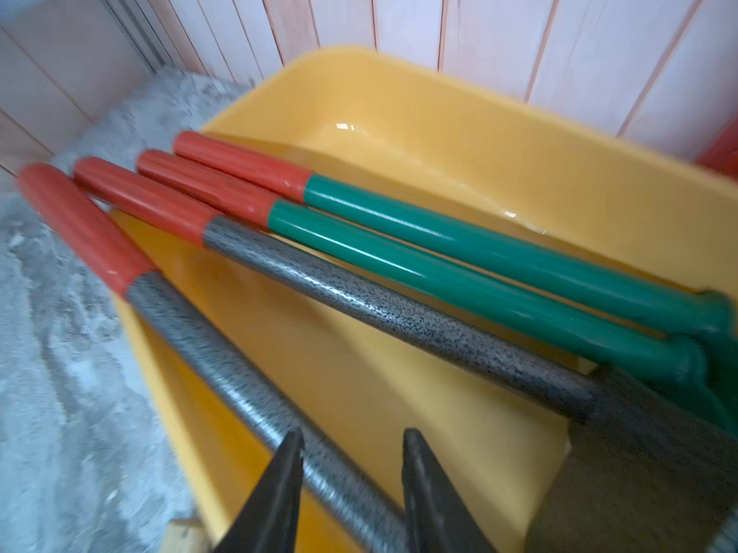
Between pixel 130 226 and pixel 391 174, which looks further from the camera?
pixel 391 174

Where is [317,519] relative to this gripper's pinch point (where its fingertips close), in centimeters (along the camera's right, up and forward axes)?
(-1.8, -4.7, 3.7)

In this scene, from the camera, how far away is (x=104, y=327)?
0.833 feet

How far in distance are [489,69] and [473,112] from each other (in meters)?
0.10

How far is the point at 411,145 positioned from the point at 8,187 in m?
0.55

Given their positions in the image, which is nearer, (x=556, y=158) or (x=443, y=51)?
(x=556, y=158)

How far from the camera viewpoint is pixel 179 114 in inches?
15.61

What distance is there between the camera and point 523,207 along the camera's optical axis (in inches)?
8.30

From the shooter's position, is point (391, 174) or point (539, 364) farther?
point (391, 174)

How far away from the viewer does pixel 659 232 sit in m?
0.16

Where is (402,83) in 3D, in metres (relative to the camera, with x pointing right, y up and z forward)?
(0.023, 0.128, 0.219)

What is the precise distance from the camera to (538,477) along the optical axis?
0.515 feet

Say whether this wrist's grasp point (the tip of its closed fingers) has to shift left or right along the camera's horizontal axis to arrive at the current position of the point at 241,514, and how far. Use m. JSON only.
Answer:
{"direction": "left", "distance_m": 0.022}

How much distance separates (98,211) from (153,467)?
0.15 meters

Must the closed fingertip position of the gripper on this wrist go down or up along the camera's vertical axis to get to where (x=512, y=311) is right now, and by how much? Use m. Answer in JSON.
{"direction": "up", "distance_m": 0.034}

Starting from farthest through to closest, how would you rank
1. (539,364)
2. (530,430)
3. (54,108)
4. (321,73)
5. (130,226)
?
1. (54,108)
2. (321,73)
3. (130,226)
4. (530,430)
5. (539,364)

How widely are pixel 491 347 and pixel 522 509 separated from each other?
81mm

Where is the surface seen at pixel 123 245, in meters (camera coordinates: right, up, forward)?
(-0.129, 0.015, 0.156)

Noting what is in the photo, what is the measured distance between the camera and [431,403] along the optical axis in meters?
0.18

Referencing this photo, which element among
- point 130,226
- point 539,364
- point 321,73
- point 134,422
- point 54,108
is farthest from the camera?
point 54,108

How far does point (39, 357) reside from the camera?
0.25 m

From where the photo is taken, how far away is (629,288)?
14.9 cm

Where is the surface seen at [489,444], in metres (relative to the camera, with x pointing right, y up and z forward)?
(0.062, -0.081, 0.165)

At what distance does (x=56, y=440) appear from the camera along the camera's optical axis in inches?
8.50

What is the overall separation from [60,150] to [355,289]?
1.850 feet

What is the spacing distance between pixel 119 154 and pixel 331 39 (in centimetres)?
29.8

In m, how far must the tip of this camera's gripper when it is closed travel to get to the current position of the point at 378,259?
0.09
